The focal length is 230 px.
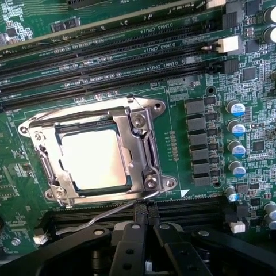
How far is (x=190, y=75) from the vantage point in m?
0.133

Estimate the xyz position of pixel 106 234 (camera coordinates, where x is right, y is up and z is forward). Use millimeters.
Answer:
(-14, -42, 96)

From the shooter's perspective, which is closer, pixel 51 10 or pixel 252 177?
pixel 51 10

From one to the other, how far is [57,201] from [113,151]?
0.236 ft

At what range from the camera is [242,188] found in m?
0.158

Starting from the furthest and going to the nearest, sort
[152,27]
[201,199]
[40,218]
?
1. [40,218]
2. [201,199]
3. [152,27]

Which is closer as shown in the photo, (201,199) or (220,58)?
(220,58)

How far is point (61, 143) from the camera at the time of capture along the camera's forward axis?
15.2 cm

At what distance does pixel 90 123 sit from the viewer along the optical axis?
146mm

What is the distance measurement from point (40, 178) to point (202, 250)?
0.428 feet

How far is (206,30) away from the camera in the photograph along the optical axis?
0.120 m

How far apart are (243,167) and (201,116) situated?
4.4 cm

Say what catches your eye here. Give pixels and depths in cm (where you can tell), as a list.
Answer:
- thin wire lever (99,216)
- cpu (94,158): 15.2 cm

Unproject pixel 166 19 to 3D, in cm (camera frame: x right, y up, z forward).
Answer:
(1.5, 6.3, 12.1)

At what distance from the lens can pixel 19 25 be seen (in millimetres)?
131

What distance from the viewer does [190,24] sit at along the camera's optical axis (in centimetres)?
12.2

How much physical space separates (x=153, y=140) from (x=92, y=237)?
0.240 feet

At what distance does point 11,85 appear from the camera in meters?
0.141
